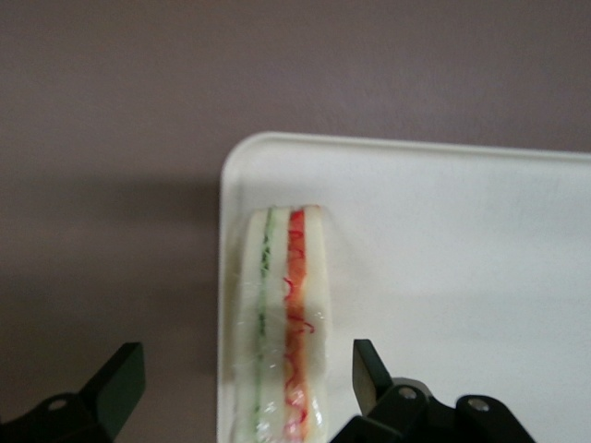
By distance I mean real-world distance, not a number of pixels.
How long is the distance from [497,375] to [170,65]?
0.334 m

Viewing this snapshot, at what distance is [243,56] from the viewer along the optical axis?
0.240 meters

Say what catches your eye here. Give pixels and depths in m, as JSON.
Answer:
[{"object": "sandwich", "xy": [282, 323], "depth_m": 0.207}, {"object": "cream tray", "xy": [462, 277], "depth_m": 0.265}]

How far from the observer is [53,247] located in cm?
26.5

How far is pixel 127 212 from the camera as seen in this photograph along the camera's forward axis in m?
0.260

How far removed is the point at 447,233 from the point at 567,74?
0.433ft

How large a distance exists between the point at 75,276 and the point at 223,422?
16.3 cm

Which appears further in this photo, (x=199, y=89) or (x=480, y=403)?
(x=199, y=89)

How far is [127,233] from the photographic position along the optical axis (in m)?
0.263

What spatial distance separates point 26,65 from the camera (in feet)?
0.792

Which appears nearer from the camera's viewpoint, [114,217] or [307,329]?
[307,329]

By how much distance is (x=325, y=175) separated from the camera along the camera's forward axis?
252 mm

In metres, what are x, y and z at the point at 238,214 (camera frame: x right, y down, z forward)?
(-0.043, -0.008, 0.258)

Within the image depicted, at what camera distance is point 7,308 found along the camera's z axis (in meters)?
0.274

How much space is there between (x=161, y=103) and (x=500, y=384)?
1.089 ft

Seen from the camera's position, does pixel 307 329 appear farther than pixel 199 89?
No

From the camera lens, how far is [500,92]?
243mm

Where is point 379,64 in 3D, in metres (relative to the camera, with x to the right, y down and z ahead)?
(0.055, -0.109, 0.240)
